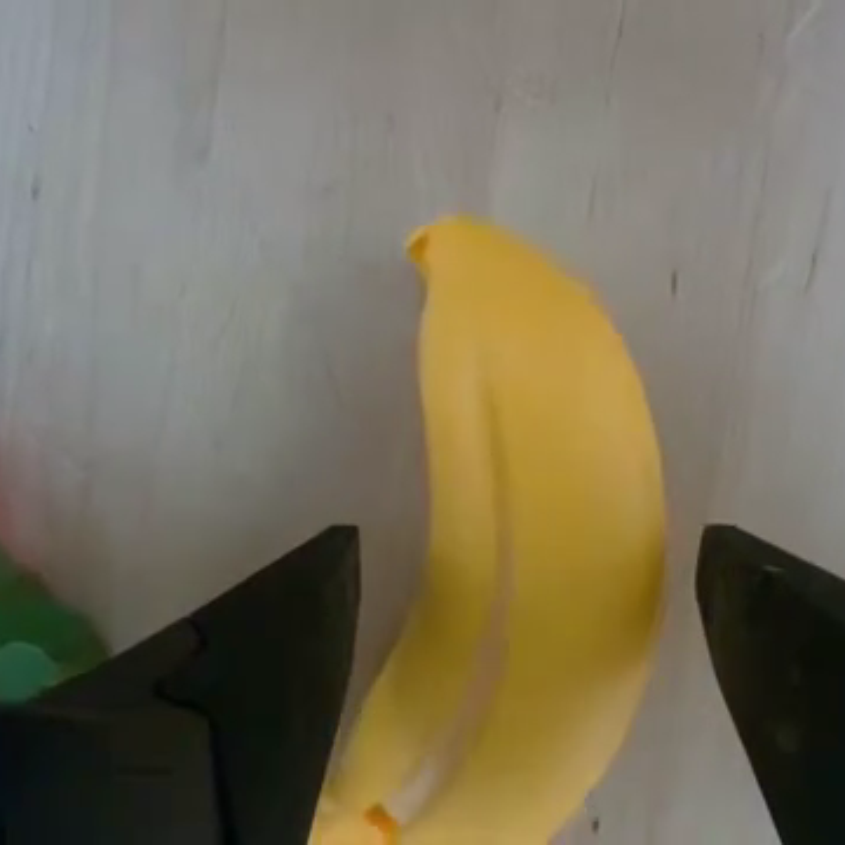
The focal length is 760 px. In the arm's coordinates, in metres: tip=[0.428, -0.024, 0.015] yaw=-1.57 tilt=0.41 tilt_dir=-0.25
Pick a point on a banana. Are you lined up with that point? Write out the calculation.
Banana: at (498, 705)
Spot straight below the gripper: (511, 562)
Gap right in the image ≈ -0.004 m
Gap up in the image ≈ -0.016 m
Image right, in the arm's axes = (cos(yaw), sin(yaw)) = (cos(-1.57), sin(-1.57)) = (0.001, -1.000)
Image up, in the arm's axes = (-sin(yaw), cos(yaw)) = (1.000, 0.001)
Move = gap right · image right + gap up · image up = -0.004 · (0.001, -1.000) + (-0.016) · (1.000, 0.001) = (-0.016, 0.004) m
Target = tip + move = (0.428, -0.024) + (-0.016, 0.004) = (0.412, -0.020) m
Length of the move = √((-0.016)² + 0.004²) = 0.016 m
Lined up (within 0.02 m)? 0.016 < 0.02, so yes
